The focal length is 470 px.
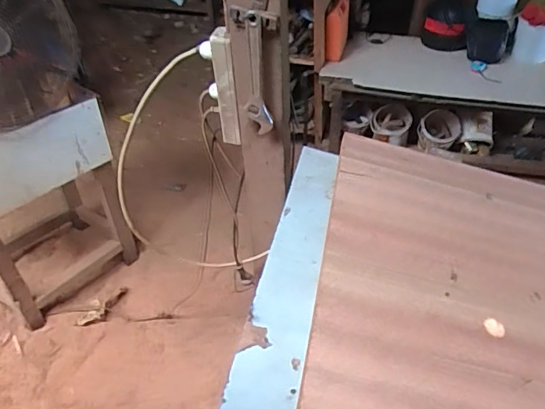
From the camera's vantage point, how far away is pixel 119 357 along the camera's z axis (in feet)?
5.26

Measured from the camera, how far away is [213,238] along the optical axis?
2.06m

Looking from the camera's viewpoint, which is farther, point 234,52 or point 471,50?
point 471,50

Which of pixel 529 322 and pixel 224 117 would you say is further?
pixel 224 117

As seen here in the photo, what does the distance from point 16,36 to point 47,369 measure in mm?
982

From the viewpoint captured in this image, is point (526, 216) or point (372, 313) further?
point (526, 216)

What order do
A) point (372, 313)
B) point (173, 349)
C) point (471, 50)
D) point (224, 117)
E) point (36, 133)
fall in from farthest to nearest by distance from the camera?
point (471, 50) > point (173, 349) > point (36, 133) > point (224, 117) > point (372, 313)

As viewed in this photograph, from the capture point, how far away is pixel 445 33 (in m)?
1.95

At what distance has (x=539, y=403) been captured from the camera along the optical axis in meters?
0.49

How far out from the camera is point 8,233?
75.13 inches

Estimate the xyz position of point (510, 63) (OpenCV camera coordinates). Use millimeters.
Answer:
(1030, -610, 1885)

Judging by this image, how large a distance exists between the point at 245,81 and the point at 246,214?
35.5cm

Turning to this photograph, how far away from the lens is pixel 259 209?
1.13 m

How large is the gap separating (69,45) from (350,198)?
1.07 metres

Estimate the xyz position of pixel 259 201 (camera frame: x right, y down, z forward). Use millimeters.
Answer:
(-27, -9, 1116)

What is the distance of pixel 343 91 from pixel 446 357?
1.60m

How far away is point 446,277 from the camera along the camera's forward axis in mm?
600

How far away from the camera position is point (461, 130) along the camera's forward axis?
2059 mm

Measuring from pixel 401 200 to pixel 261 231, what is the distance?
1.762 feet

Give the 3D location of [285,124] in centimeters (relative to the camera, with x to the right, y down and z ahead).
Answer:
(2.8, -16.4, 95.5)

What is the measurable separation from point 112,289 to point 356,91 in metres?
1.22

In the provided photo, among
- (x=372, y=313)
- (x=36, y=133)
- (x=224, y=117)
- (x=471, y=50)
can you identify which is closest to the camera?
(x=372, y=313)

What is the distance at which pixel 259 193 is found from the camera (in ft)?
3.60
